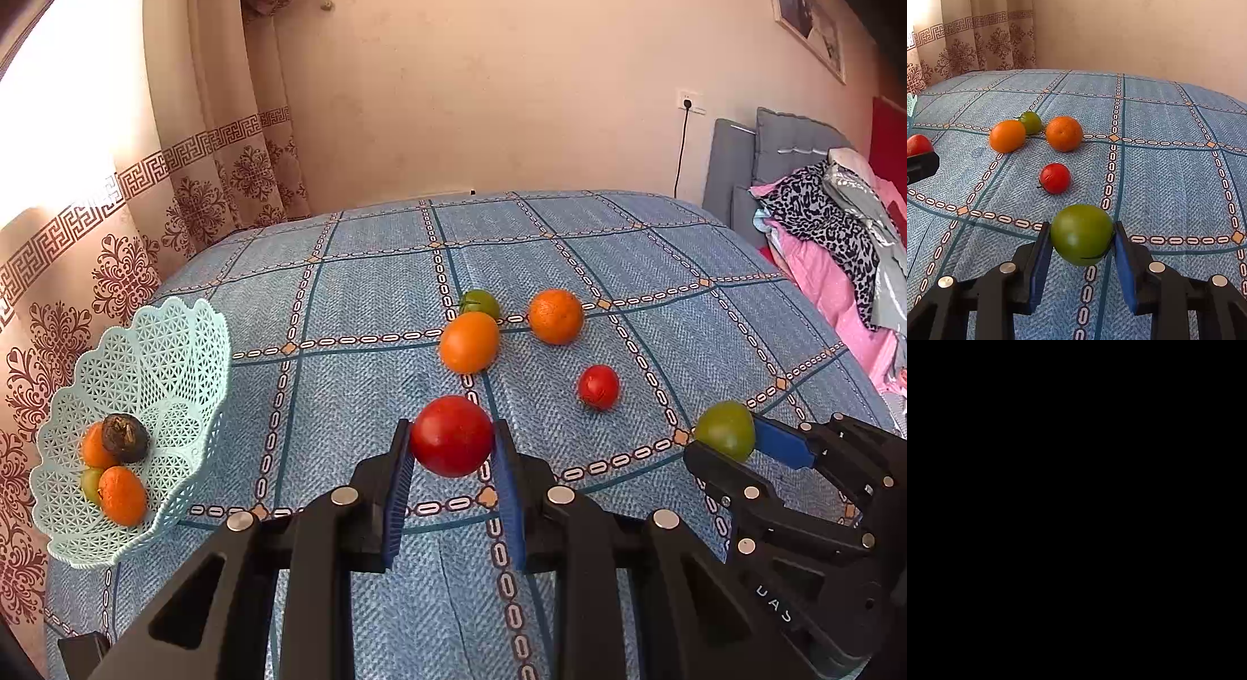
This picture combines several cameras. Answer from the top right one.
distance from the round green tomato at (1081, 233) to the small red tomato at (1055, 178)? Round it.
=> roughly 9 cm
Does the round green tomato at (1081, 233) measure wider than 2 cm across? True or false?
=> true
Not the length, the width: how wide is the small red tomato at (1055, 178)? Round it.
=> roughly 3 cm
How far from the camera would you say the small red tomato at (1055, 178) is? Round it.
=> roughly 18 cm
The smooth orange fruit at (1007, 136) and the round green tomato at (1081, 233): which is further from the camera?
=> the smooth orange fruit
